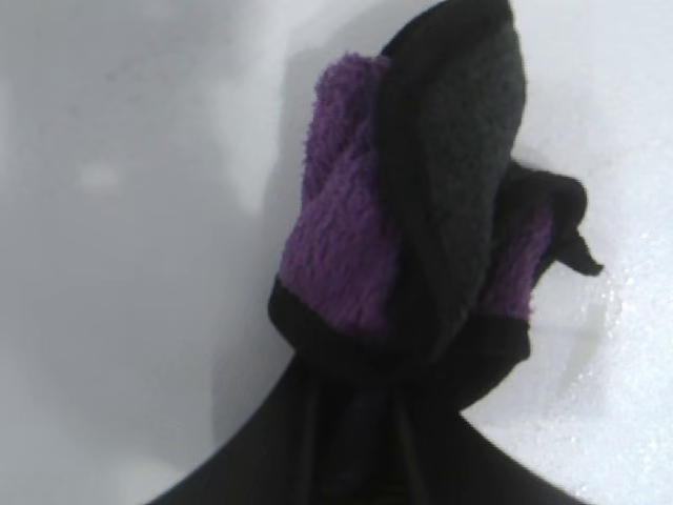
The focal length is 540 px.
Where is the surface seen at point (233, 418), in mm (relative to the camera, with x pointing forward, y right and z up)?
(140, -27, -46)

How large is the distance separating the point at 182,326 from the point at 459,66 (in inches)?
3.64

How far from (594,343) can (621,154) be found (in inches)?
1.82

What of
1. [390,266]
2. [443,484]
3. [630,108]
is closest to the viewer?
[443,484]

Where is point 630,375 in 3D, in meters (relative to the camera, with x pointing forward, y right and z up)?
(0.134, 0.071, -0.033)

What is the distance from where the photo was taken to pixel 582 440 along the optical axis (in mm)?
135

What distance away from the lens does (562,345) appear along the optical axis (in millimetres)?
134

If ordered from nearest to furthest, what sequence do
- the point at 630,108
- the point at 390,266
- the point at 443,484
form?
the point at 443,484
the point at 390,266
the point at 630,108

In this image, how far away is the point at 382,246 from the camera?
95 mm

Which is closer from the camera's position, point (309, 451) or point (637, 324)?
point (309, 451)

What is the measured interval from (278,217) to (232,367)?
0.133ft

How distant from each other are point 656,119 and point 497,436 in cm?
8.6

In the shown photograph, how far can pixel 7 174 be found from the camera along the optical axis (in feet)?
0.456

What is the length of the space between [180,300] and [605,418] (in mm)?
110

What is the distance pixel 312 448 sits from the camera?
0.079 m

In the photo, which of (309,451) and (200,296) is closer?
(309,451)

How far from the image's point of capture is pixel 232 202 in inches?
5.32

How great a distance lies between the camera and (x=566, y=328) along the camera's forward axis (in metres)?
0.134

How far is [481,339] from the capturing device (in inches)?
4.35

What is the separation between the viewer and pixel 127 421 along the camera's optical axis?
14.2 cm

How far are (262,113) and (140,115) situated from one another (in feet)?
0.101

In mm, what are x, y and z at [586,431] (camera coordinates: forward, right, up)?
(135, 61, -47)

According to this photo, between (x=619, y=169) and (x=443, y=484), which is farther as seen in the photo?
(x=619, y=169)
